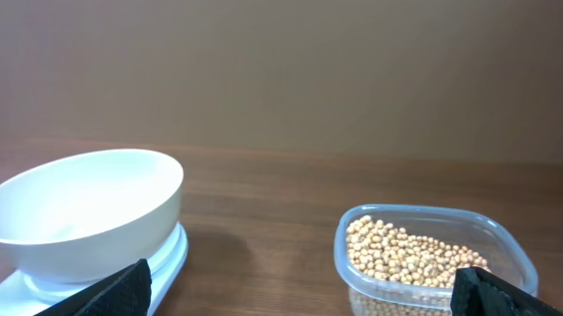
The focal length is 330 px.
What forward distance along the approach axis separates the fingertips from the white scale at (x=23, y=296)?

5.3 inches

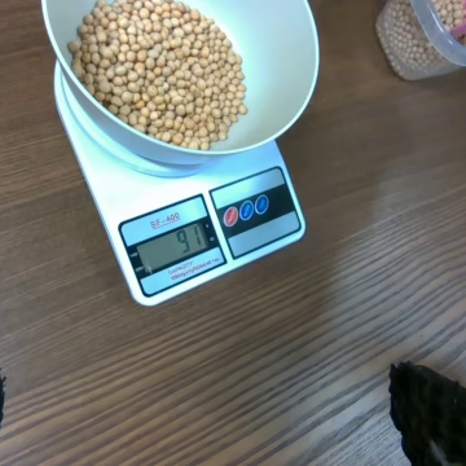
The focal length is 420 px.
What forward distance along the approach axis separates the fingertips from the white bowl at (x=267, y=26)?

10.3 inches

